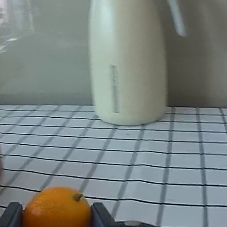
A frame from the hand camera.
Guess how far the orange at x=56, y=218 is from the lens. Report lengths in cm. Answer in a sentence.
From the lens, the orange at x=56, y=218 is about 12.5 cm away.
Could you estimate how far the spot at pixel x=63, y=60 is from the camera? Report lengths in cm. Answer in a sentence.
Looking through the camera, the spot at pixel x=63, y=60 is about 67.7 cm away.
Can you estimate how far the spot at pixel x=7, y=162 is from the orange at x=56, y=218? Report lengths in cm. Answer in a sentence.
In the real scene, the orange at x=56, y=218 and the spot at pixel x=7, y=162 are separated by 33.4 cm, point to point.
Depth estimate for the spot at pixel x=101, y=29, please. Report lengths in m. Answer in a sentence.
The distance between the lens and the spot at pixel x=101, y=29 is 0.506 m.
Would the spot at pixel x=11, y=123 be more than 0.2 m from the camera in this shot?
Yes.
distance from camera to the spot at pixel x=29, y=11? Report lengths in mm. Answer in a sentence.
Along the camera's viewing axis, the spot at pixel x=29, y=11 is 658 mm out.
